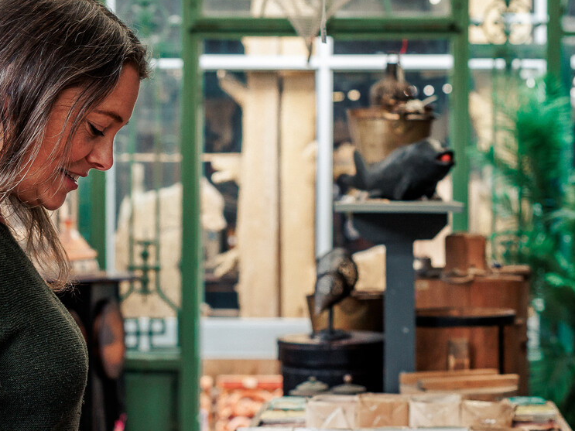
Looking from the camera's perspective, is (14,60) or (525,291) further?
(525,291)

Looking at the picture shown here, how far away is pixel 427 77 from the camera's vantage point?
6.64m

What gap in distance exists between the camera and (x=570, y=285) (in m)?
5.85

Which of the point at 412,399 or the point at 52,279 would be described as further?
the point at 412,399

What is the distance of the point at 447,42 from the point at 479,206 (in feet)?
2.95

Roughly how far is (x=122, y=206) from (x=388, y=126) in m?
2.76

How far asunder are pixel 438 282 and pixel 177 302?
7.54 feet

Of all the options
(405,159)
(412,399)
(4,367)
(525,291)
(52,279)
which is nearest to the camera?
(4,367)

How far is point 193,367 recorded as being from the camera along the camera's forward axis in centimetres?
666

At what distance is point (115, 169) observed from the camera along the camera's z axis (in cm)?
673

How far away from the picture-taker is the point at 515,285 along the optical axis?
15.7 ft

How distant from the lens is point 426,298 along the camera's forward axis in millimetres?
4774

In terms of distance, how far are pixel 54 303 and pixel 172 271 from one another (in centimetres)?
520

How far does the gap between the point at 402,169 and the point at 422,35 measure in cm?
283

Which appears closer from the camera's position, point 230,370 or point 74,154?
point 74,154

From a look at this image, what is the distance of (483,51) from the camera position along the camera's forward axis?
6571 mm

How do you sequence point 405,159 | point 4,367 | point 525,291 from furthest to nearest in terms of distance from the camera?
point 525,291 > point 405,159 > point 4,367

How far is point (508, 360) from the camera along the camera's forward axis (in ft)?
14.7

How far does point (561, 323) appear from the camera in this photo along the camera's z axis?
6.13m

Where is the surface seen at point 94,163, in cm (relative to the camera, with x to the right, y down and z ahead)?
(-25, -7, 159)

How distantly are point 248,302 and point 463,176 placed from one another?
1371 mm

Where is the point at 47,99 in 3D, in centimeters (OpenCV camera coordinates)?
(-28, -14, 147)

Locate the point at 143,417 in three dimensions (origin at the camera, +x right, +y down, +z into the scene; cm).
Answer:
(-77, 109, 670)
